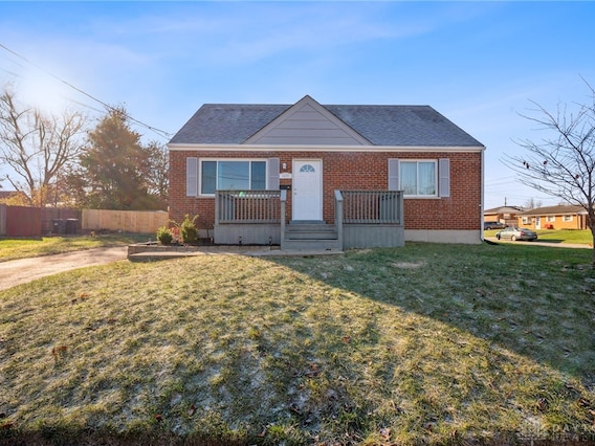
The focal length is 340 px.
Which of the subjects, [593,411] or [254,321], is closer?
[593,411]

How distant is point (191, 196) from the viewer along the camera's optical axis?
1111cm

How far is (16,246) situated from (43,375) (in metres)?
13.0

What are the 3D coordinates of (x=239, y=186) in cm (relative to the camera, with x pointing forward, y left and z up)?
(1127, 195, 122)

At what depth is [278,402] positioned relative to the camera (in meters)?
2.93

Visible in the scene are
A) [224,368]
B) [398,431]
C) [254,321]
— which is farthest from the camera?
[254,321]

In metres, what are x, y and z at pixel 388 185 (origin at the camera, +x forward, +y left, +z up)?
(11.23, -3.03, 1.25)

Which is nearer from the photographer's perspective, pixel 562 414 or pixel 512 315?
pixel 562 414

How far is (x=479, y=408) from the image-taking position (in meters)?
2.87

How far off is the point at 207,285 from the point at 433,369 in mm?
3483

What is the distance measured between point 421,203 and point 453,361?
8509 millimetres

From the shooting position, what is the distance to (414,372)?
3.28 m

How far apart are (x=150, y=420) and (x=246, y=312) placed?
1782mm

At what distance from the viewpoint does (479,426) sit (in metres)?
2.71

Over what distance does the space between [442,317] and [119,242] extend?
1504cm

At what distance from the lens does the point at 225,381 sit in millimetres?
3120

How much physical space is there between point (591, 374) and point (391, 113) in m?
11.8

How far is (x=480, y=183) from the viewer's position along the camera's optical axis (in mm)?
11280

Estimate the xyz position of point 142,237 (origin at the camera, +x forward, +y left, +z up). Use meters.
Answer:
(18.47, 8.50, -0.77)

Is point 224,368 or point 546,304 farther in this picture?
point 546,304

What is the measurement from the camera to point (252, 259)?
7.28 metres

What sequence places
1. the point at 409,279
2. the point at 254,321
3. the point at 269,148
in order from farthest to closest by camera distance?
the point at 269,148 → the point at 409,279 → the point at 254,321

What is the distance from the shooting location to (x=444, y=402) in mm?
2930
